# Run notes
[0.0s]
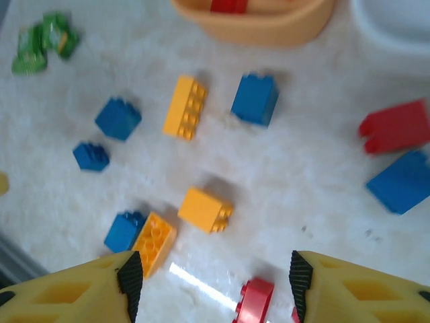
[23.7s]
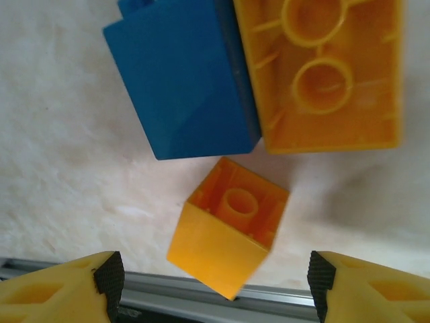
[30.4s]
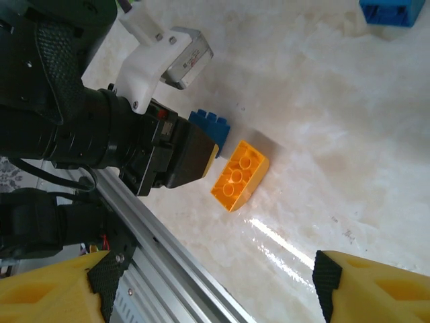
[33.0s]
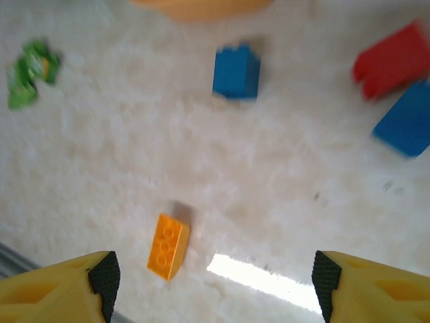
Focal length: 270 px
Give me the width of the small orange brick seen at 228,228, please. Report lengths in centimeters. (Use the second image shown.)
Probably around 3 cm.
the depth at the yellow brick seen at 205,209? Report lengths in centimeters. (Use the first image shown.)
25 cm from the camera.
